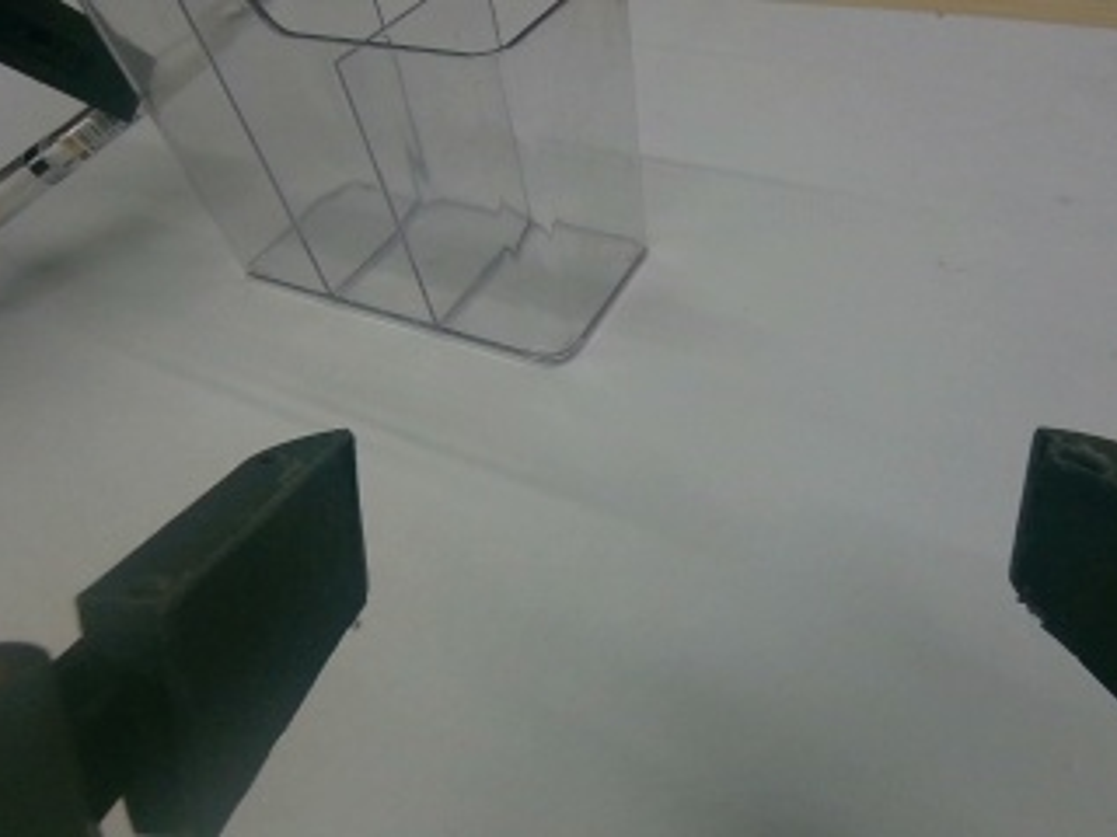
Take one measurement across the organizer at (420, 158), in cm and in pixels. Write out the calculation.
True span ≈ 13.6 cm
Opposite edges: (190, 183), (640, 183)
Span in pixels = 640 − 190 = 450 px
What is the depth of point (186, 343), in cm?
23.5
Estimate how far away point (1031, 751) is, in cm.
13.6
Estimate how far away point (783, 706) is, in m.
0.146
